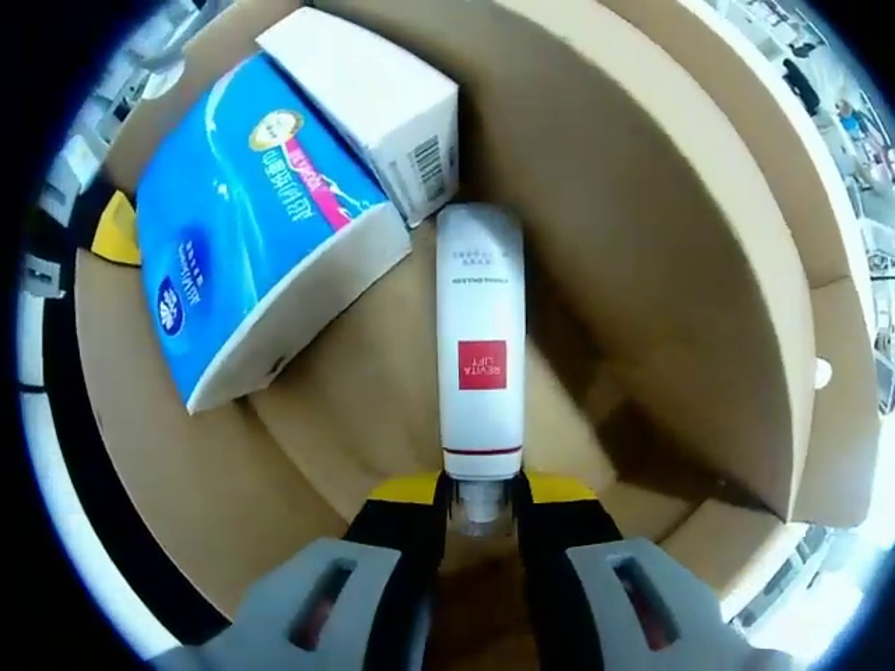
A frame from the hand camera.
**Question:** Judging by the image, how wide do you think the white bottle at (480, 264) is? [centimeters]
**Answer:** approx. 2.8cm

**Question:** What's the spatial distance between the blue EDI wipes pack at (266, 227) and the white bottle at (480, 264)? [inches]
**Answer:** approx. 2.6in

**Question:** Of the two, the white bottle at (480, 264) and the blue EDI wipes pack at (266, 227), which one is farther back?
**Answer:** the white bottle

